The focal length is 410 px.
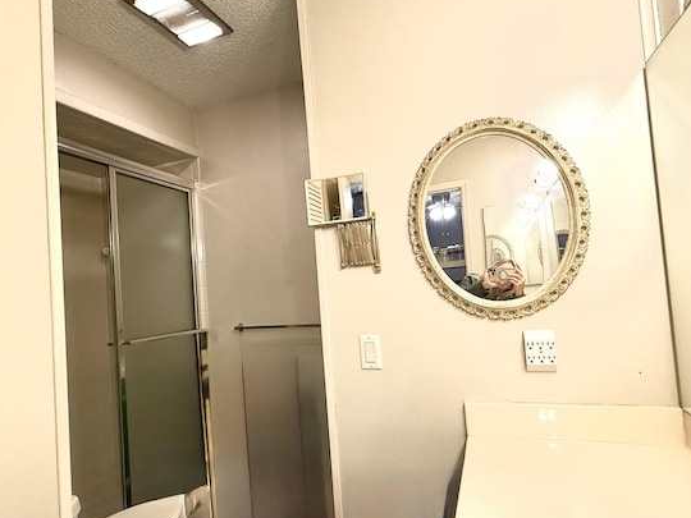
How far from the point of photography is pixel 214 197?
93.4 inches

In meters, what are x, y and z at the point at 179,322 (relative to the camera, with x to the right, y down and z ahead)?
(-0.93, 0.36, 2.25)

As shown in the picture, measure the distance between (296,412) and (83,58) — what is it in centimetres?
192

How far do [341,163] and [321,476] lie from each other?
158 cm

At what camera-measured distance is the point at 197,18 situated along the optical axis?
1.60m

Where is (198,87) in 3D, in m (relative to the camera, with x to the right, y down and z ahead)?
(-0.77, -0.90, 2.15)

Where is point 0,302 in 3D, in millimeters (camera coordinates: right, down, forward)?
(-592, 75, 673)

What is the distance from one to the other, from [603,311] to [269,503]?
1914 millimetres

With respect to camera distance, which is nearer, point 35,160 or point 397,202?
point 35,160

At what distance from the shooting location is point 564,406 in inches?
47.4

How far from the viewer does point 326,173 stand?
1.45 meters

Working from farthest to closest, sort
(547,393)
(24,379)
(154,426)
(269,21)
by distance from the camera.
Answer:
(154,426) > (269,21) > (547,393) > (24,379)

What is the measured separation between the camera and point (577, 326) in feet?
3.97

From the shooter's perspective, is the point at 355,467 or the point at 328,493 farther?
the point at 328,493

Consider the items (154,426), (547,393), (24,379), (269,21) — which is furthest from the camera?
(154,426)

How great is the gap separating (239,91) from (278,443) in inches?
75.8

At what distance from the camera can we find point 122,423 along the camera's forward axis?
191cm

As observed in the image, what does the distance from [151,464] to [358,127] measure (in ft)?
6.25

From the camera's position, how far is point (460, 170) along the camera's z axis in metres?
1.31

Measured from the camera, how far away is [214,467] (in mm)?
2258

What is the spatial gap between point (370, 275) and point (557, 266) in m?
0.55

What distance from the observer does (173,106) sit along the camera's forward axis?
2.22 meters

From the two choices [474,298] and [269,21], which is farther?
[269,21]
